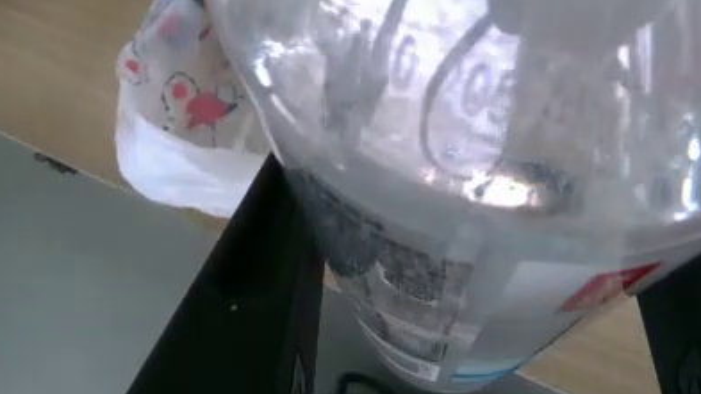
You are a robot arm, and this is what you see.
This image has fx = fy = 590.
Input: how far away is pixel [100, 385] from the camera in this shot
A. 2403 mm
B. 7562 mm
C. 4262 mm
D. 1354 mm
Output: D
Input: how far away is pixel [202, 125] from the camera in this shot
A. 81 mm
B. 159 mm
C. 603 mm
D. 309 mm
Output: C
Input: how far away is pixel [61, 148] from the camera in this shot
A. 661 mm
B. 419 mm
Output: A
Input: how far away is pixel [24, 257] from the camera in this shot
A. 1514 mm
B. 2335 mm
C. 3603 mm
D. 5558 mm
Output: A
